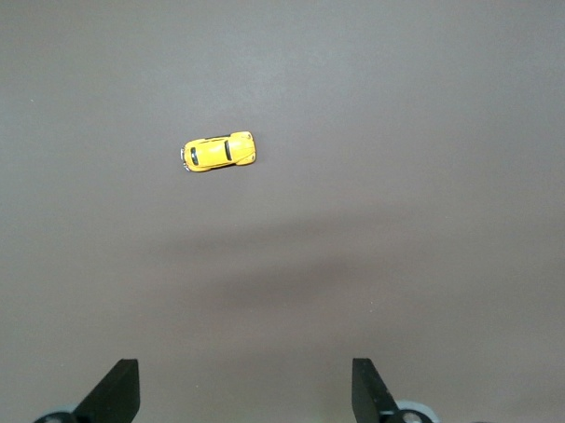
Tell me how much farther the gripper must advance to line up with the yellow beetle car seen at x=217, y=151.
0.368 metres
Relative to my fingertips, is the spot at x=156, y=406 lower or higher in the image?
Lower
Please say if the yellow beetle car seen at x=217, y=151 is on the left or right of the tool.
Left
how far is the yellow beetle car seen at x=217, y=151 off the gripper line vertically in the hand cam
Up: 0.140 metres
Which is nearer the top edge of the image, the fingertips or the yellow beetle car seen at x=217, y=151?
The yellow beetle car seen at x=217, y=151
